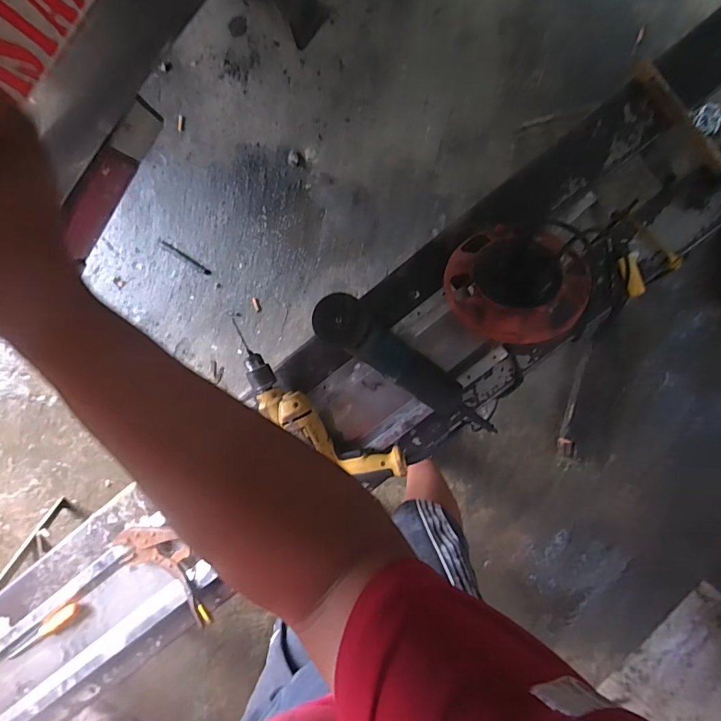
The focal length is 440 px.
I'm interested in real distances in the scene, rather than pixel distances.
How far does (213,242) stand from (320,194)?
0.322 m

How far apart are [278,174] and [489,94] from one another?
1.942 feet

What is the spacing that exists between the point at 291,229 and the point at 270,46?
47.1 centimetres

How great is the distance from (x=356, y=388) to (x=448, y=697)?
0.567m

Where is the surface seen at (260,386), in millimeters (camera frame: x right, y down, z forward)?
(-159, 42, 704)

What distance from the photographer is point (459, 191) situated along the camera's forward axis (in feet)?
3.847

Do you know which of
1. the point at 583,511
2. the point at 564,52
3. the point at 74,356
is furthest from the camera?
the point at 583,511

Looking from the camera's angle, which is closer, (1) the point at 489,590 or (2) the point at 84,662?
(2) the point at 84,662

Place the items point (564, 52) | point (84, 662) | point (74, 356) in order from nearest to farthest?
point (74, 356) → point (84, 662) → point (564, 52)

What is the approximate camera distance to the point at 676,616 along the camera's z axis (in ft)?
4.239

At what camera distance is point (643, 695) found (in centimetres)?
132.9

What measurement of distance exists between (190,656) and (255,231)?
1276 millimetres

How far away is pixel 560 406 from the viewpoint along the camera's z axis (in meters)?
1.198

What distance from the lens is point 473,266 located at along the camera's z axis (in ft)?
2.132

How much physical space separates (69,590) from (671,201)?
1.203m

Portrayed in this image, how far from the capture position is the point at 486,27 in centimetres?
114.1

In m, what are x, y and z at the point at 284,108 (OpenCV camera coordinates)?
(-0.203, -0.670, 1.176)

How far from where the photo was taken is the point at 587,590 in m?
1.296

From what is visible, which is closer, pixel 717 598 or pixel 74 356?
pixel 74 356

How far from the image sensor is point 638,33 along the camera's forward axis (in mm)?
1092

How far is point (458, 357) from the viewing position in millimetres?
750

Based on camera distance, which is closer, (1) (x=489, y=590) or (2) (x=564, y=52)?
(2) (x=564, y=52)

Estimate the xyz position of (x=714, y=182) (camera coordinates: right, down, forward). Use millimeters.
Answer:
(521, -262, 649)
